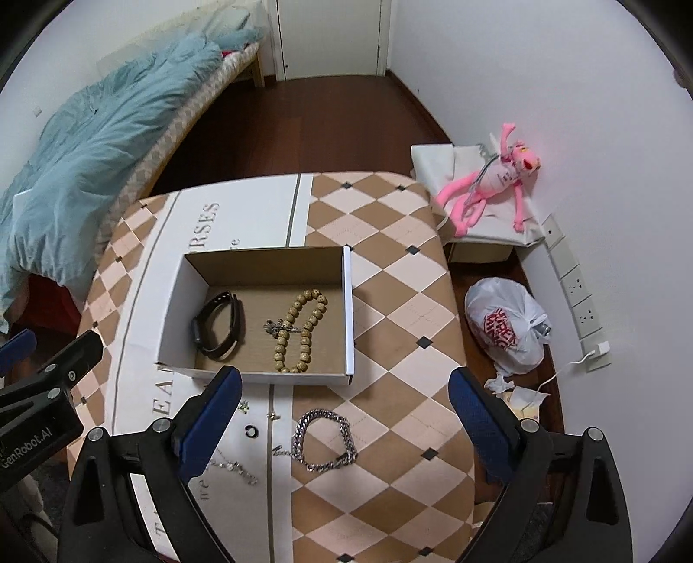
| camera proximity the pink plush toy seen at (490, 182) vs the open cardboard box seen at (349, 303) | the open cardboard box |
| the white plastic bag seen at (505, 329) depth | 55.4 centimeters |
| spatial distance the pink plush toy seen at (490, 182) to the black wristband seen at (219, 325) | 79.3 centimeters |
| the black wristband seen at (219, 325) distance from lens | 28.2 centimeters |
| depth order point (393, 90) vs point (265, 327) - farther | point (393, 90) |
